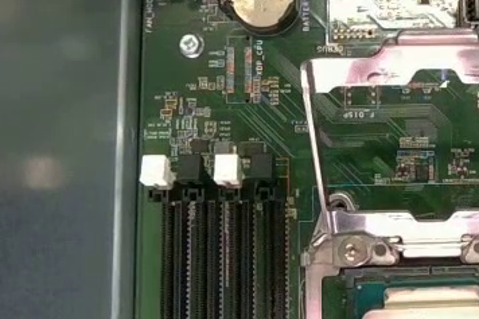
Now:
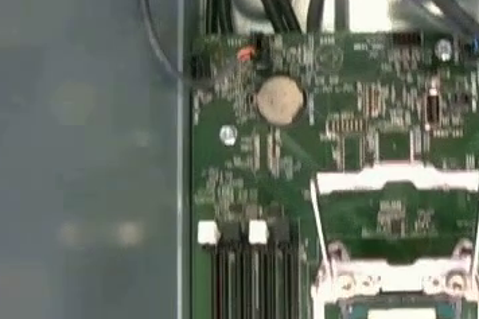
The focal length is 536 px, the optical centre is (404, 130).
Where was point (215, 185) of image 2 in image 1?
[173, 114]
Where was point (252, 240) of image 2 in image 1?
[218, 180]
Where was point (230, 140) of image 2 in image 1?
[194, 53]
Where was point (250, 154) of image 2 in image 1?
[222, 72]
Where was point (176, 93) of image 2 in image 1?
out of view
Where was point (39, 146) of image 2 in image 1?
out of view
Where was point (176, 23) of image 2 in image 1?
out of view
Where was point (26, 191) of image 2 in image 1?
out of view
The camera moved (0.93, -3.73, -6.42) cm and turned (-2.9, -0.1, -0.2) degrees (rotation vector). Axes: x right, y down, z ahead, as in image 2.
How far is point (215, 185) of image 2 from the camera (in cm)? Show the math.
Same point in image 1: (173, 114)
Lens distortion: small
With the camera's turn undone = (173, 114) rotated by (2.9, 0.1, 0.2) degrees = (174, 86)
Disparity in y = 86 - 185 = -99 px
Pixels from centre = 86 - 130 = -44 px
Depth = (focal length * move down - pixels from centre * move ahead) / disparity = (536 * (-3.73) - (-44) * (-6.42)) / (-99) = (-1999.28 - 282.48) / (-99) = -2281.76 / (-99) = 23.0 cm
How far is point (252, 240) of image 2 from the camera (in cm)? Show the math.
Same point in image 1: (218, 180)
Lens distortion: small
With the camera's turn undone = (218, 180) rotated by (2.9, 0.1, 0.2) degrees = (220, 152)
Disparity in y = 152 - 240 = -88 px
Pixels from centre = 152 - 130 = 22 px
Depth = (focal length * move down - pixels from centre * move ahead) / disparity = (536 * (-3.73) - 22 * (-6.42)) / (-88) = (-1999.28 - (-141.24)) / (-88) = -1858.04 / (-88) = 21.1 cm
